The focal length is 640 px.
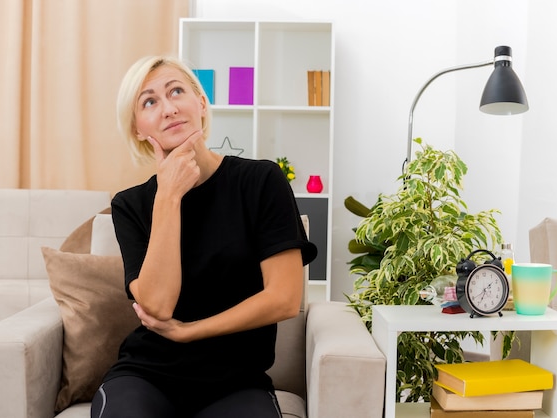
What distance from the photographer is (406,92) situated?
3.69 meters

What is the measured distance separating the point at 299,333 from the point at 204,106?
26.7 inches

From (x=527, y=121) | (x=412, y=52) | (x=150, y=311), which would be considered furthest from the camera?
(x=412, y=52)

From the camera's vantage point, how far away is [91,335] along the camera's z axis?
1.60 m

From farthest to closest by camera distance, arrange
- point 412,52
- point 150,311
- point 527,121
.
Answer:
point 412,52, point 527,121, point 150,311

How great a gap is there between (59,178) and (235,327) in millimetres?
2692

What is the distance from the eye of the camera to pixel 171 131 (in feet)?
4.90

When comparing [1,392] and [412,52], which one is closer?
[1,392]

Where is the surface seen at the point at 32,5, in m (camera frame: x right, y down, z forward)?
(-1.41, -1.16, 3.68)

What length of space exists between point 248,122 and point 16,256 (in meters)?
1.45

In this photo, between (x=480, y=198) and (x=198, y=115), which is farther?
(x=480, y=198)

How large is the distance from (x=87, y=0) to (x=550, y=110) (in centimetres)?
258

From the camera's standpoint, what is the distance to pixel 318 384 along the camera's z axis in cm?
134

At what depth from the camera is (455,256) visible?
180cm

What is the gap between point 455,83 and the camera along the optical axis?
3.67 m

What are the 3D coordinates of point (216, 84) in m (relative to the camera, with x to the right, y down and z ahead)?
(-0.36, -0.72, 3.74)

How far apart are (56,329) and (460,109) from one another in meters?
2.71

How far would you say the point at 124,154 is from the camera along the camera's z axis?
3742mm

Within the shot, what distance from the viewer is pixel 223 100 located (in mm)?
3716

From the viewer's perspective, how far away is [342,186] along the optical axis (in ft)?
12.2

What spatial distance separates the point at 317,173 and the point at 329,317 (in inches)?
82.6

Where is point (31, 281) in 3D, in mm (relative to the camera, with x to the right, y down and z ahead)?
(-1245, 365, 3247)
